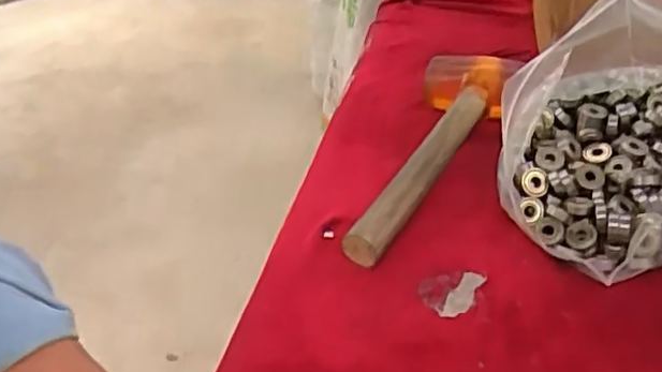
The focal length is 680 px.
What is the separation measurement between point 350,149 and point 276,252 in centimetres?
15.6

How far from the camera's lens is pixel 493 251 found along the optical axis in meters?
0.478

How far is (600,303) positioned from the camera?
0.426 meters

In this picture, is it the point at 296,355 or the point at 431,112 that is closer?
the point at 296,355

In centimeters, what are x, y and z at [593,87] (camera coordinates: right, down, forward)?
(21.8, -8.1, 55.0)

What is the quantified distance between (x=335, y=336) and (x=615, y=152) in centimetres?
26.0

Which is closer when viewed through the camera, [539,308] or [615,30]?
[539,308]

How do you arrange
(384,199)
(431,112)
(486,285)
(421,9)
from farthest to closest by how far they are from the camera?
(421,9), (431,112), (384,199), (486,285)

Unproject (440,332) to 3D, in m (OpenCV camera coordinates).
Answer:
(0.070, 0.093, 0.426)

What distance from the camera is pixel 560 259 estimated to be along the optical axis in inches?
17.78

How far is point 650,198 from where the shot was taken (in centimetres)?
46.4

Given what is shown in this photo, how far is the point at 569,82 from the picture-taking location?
1.816ft

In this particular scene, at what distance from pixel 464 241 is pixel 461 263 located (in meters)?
0.022

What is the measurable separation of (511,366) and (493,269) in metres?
0.086

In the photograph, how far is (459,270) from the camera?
0.475 metres

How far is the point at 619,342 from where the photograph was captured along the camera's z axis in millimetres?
403

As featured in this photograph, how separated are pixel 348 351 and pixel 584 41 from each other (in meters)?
0.281

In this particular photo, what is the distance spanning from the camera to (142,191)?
217.5cm

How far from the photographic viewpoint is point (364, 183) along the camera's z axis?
22.16 inches

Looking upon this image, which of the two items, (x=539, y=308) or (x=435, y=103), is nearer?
(x=539, y=308)

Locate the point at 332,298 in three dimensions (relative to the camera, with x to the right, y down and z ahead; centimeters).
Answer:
(0.2, 7.5, 45.5)

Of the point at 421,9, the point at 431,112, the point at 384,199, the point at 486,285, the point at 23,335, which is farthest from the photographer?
the point at 421,9

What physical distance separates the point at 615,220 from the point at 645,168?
5.5 cm
